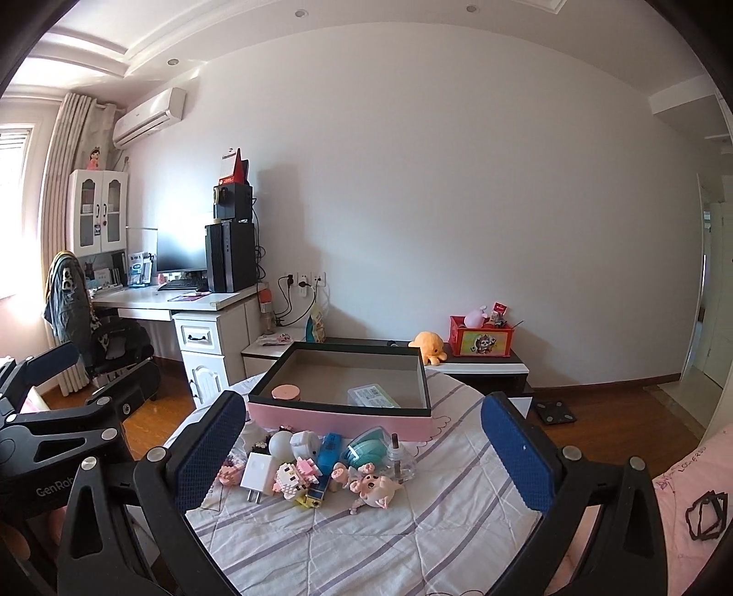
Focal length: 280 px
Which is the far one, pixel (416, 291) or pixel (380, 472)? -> pixel (416, 291)
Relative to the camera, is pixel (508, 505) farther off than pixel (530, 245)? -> No.
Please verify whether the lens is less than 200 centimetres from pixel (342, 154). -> Yes.
